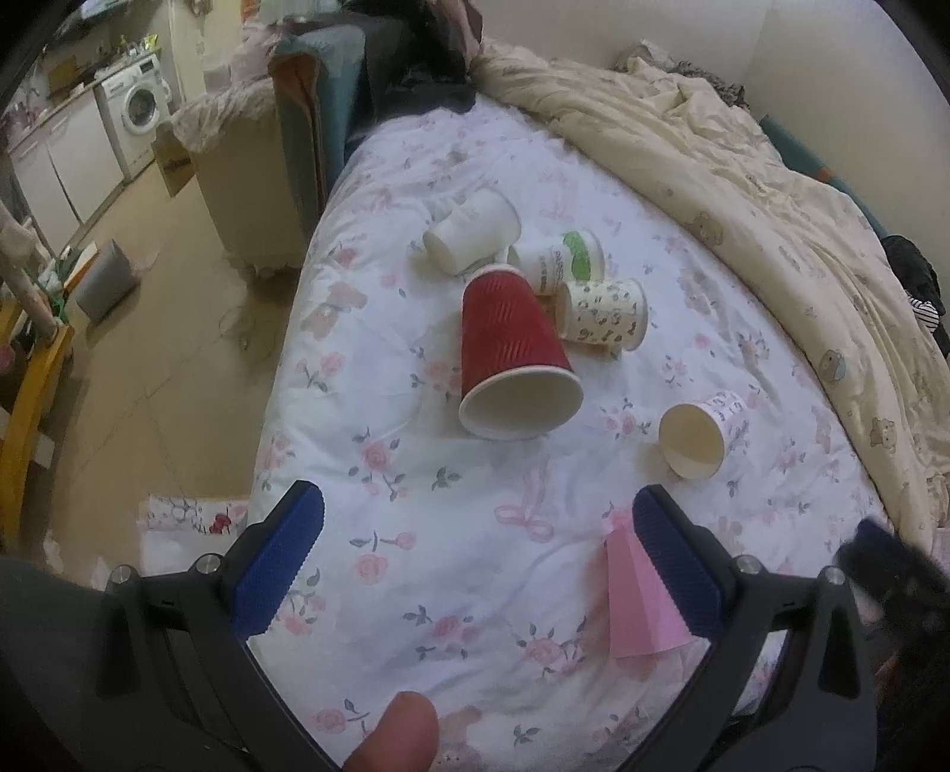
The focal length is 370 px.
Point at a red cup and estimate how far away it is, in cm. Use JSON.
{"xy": [522, 389], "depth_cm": 24.2}
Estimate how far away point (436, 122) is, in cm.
52.8
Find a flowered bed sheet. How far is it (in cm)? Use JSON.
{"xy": [453, 577], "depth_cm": 21.8}
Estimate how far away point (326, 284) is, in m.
0.32
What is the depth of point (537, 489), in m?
0.27
